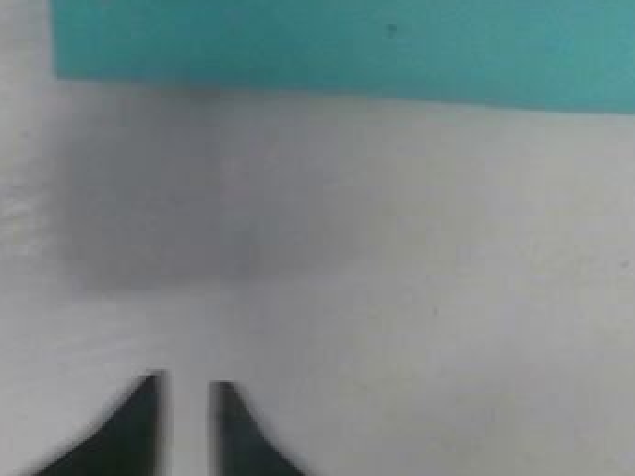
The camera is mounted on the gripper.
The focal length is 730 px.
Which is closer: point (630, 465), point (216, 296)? Point (216, 296).
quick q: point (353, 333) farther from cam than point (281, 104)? Yes.
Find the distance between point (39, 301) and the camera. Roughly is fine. 7 inches.
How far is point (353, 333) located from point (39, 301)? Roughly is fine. 3 inches.
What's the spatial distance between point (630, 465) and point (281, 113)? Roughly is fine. 7 inches.
